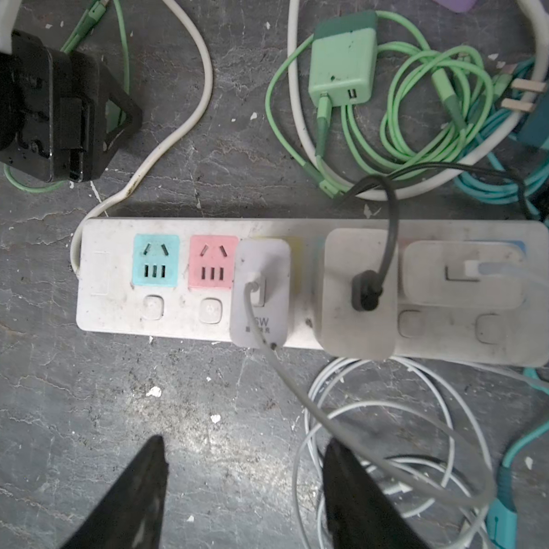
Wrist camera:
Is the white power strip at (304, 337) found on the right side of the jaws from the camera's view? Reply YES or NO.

YES

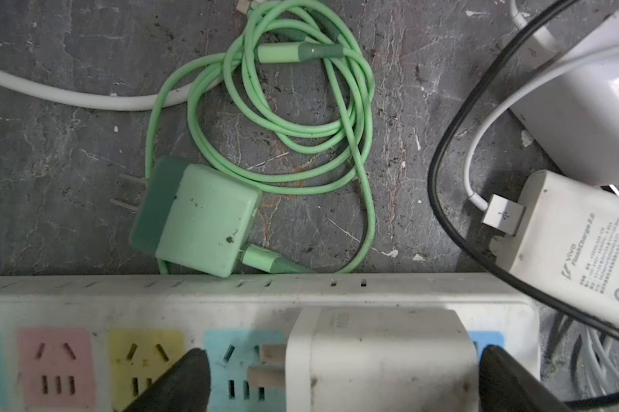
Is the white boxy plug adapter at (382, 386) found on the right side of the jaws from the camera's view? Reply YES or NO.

YES

